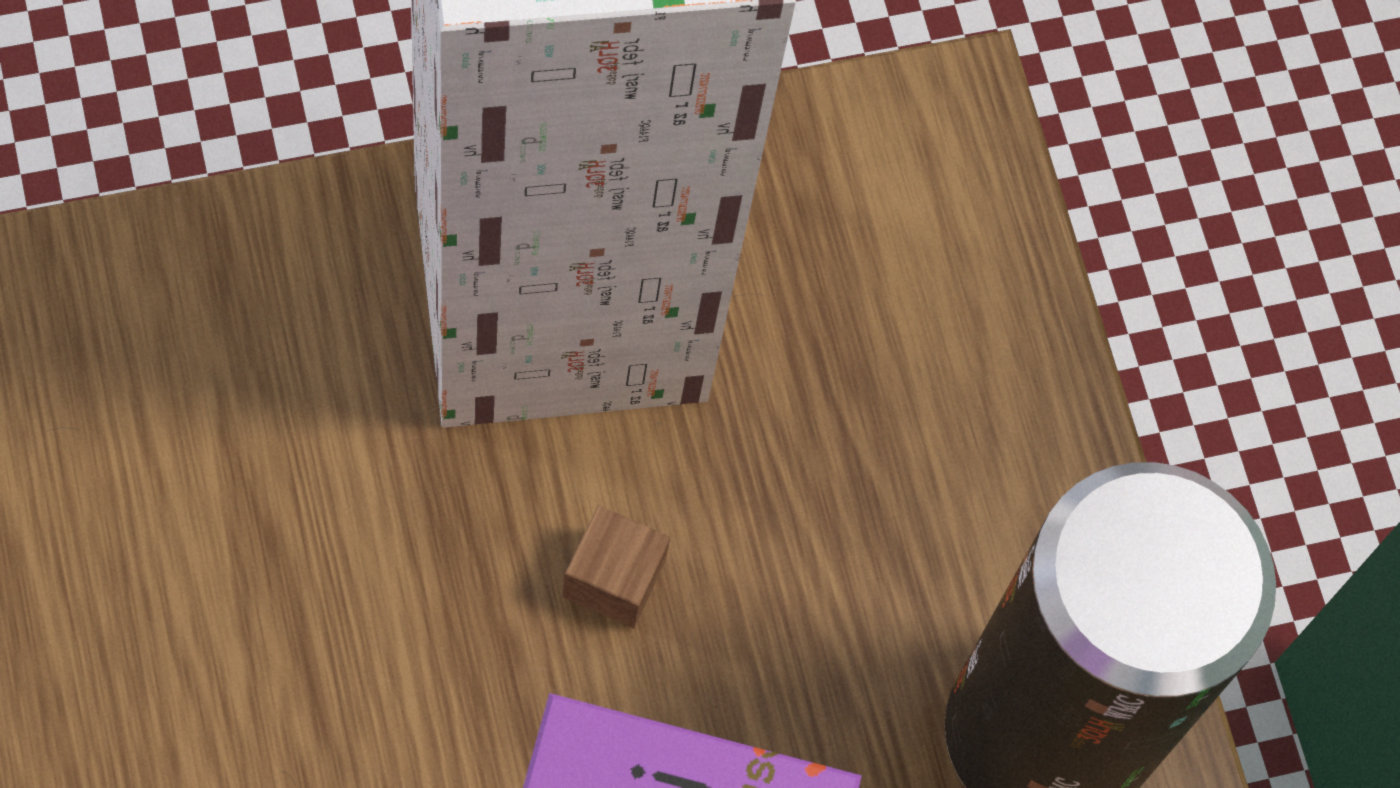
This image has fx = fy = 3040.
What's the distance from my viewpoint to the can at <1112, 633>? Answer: 65 cm
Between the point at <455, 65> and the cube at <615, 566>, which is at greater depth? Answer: The cube at <615, 566>
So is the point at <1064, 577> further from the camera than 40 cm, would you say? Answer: Yep
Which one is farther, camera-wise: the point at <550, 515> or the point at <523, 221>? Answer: The point at <550, 515>
